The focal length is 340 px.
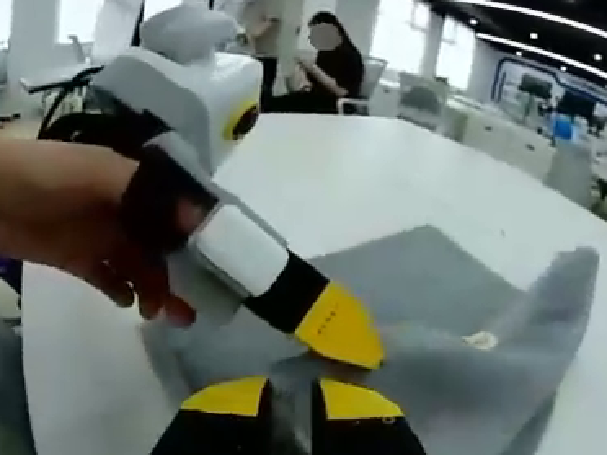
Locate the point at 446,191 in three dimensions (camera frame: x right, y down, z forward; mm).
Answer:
(262, -64, 595)

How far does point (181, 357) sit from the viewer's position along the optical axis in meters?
0.212

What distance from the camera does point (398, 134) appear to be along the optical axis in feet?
3.143

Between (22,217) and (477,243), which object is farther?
(477,243)

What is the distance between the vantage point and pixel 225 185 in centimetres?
46.2

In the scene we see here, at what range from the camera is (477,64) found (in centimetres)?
492.7

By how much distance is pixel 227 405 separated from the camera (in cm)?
8.8

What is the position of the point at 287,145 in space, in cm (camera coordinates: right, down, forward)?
(-3.0, -16.0, 66.7)

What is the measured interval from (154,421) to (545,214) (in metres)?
0.773

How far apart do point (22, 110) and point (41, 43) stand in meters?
0.816

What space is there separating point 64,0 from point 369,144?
4012mm

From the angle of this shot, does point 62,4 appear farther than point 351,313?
Yes

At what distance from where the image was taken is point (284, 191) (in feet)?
1.554

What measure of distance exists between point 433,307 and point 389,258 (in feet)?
0.264

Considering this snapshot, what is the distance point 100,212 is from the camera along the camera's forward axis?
12.5cm

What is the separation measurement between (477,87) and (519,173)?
5359 mm

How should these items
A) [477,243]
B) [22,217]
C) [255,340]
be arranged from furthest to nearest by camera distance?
[477,243]
[255,340]
[22,217]

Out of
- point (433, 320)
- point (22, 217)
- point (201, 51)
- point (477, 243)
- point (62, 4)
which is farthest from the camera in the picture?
point (62, 4)

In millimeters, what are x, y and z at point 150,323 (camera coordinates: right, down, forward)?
(-112, 72, 231)

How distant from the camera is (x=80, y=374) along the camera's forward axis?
17.7 cm

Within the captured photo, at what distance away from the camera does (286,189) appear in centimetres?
47.9

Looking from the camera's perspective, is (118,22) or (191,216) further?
(118,22)

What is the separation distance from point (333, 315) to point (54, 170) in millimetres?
126
